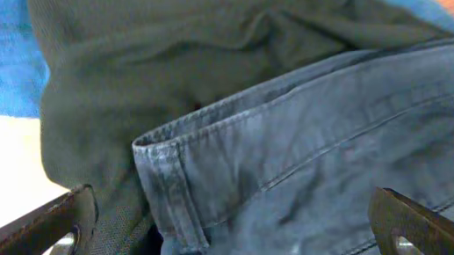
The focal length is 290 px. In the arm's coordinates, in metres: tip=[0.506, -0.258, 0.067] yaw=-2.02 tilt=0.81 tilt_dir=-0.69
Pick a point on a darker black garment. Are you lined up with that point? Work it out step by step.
Darker black garment: pixel (176, 21)
Spot straight below the gripper: (217, 200)
Error right in the picture ≈ -0.026 m
Error up in the picture ≈ 0.089 m
Picture right, in the arm's axes = (cos(yaw), sin(yaw)) = (cos(-2.02), sin(-2.02)) = (-0.434, -0.901)
Picture up, in the arm's axes = (-sin(yaw), cos(yaw)) = (0.901, -0.434)
Move = error right · picture right + error up · picture up = -0.026 · (-0.434, -0.901) + 0.089 · (0.901, -0.434) = (0.091, -0.015) m
Target = tip + move = (0.506, -0.258) + (0.091, -0.015) = (0.597, -0.273) m
Distance to move = √(0.091² + (-0.015)²) = 0.092 m
Lined up (within 0.02 m)? 0.092 ≥ 0.02, so no
